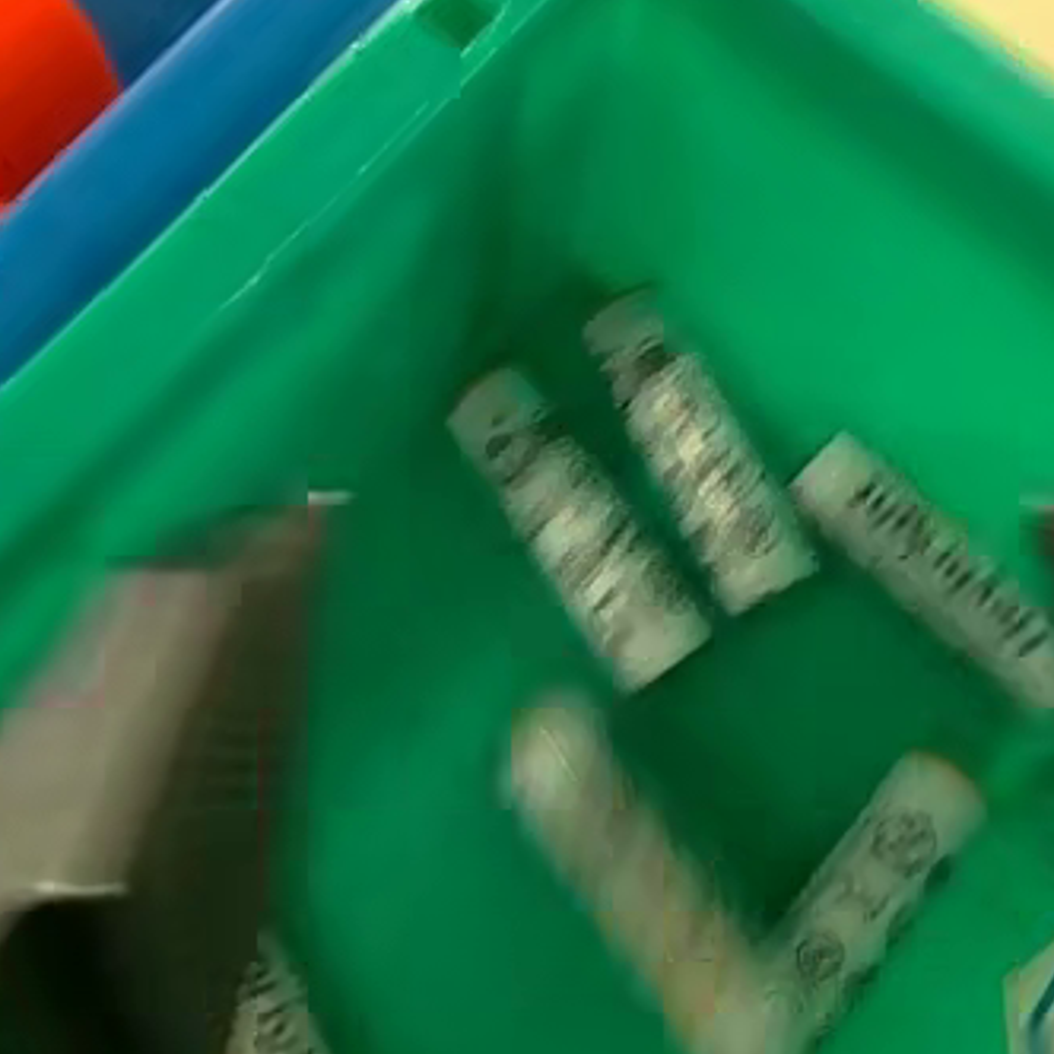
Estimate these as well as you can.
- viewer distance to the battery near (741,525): 18.1 centimetres
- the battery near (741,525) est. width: 1.4 centimetres
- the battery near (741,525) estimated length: 5.1 centimetres
